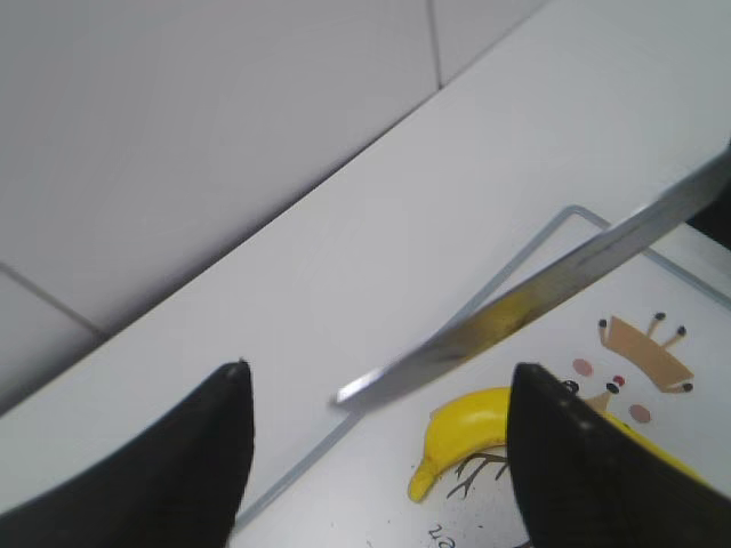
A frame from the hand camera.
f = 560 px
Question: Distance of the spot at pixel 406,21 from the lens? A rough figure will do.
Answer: 49 cm

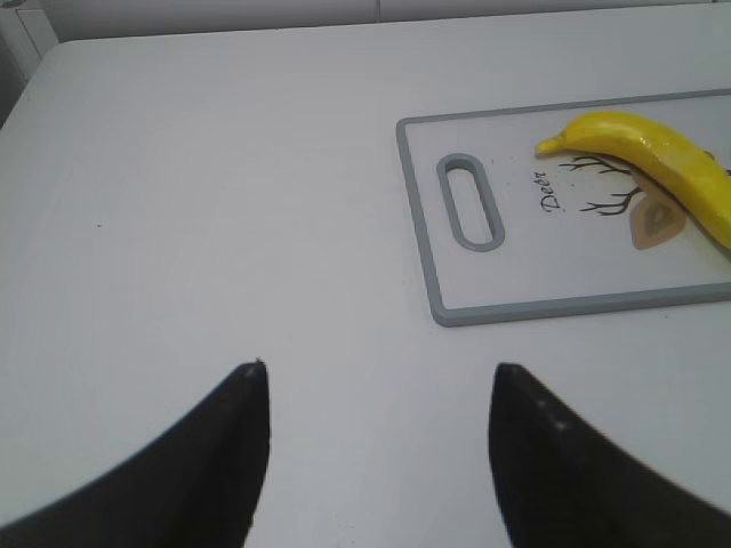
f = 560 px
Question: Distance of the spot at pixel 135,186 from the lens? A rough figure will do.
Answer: 49 cm

